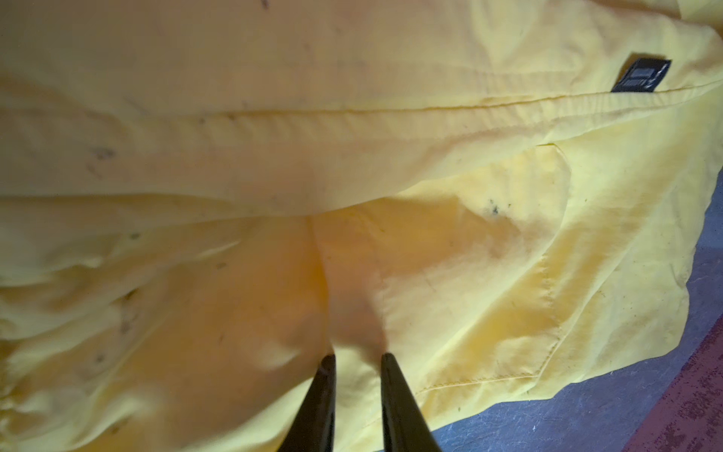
Looking at the surface at column 366, row 393 and the surface at column 162, row 416, what sits nearer the lens is the surface at column 162, row 416.
Of the surface at column 627, row 169 and the surface at column 169, row 432, the more remote from the camera is the surface at column 627, row 169.
The camera is separated from the surface at column 398, row 375 by 8.1cm.
The camera's distance to the surface at column 570, row 320 comes out to 16.1cm.
As far as I can tell, the surface at column 466, row 432 is 24.6cm from the camera.
Taking depth into account, the surface at column 169, row 432 and the surface at column 627, row 169 are 28.1cm apart.
